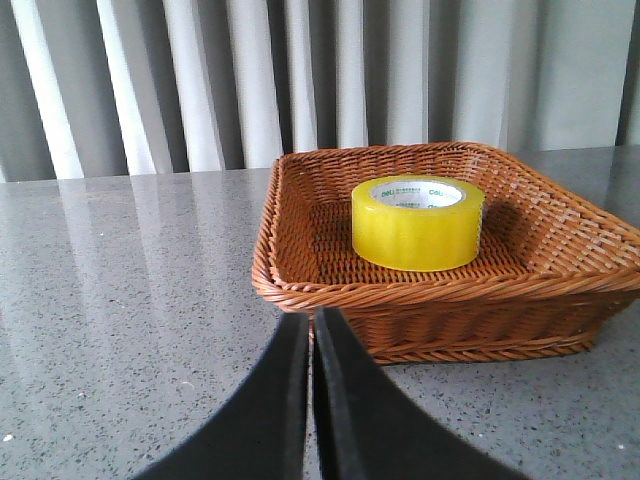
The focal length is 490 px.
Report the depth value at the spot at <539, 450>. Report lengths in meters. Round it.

0.25 m

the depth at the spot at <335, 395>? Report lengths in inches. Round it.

3 in

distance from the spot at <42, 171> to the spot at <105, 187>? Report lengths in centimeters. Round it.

18 cm

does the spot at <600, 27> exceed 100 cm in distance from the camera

no

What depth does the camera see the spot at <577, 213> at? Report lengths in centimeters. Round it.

36 cm

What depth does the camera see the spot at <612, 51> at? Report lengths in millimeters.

716 mm

